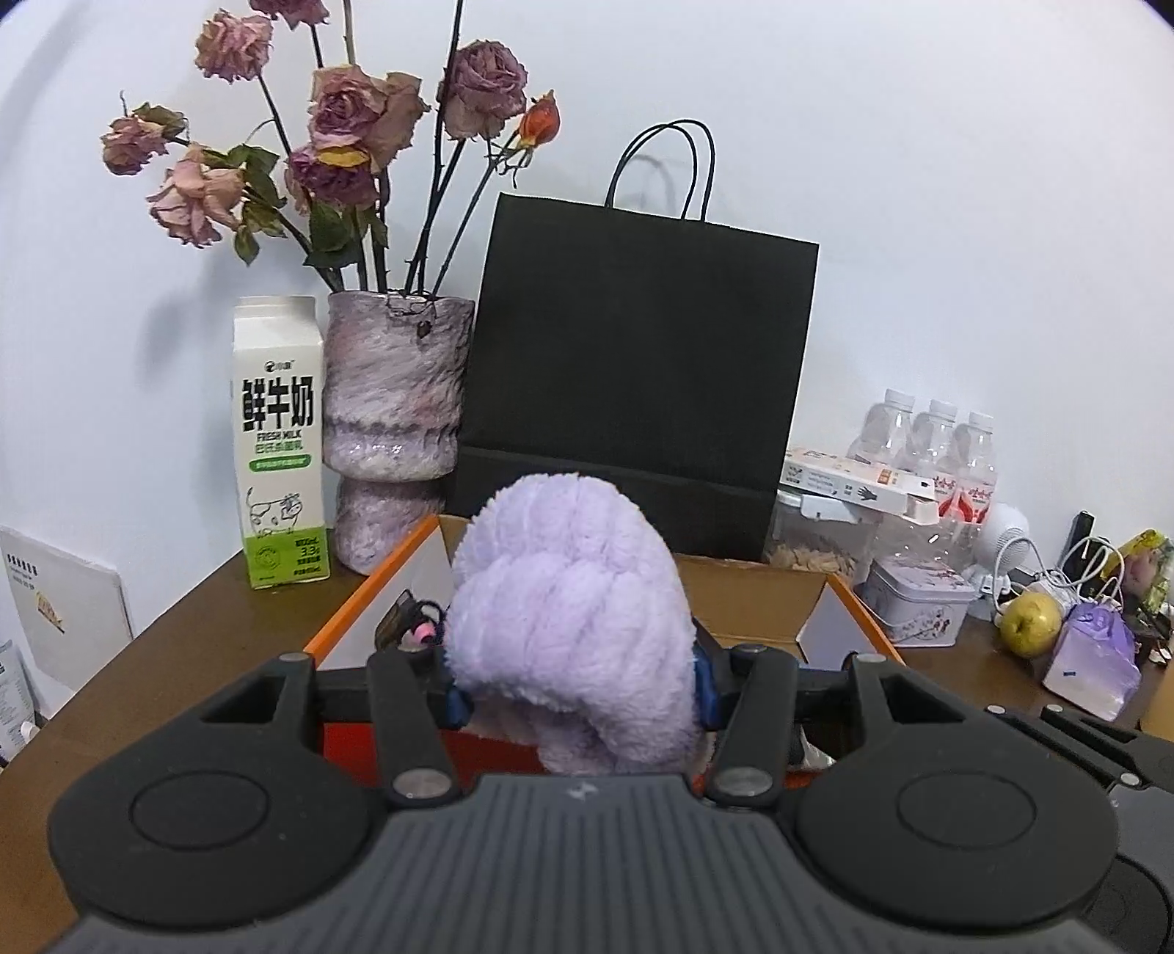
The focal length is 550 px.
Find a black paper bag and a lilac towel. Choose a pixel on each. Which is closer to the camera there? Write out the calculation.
Black paper bag: pixel (637, 349), depth ~ 39.6 cm
Lilac towel: pixel (569, 637), depth ~ 9.8 cm
Depths: 9.8 < 39.6
Closer: lilac towel
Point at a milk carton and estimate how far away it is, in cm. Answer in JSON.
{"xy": [275, 332], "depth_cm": 35.6}
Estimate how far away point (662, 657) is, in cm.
10.2
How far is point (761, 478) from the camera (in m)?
0.414
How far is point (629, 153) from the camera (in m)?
0.412
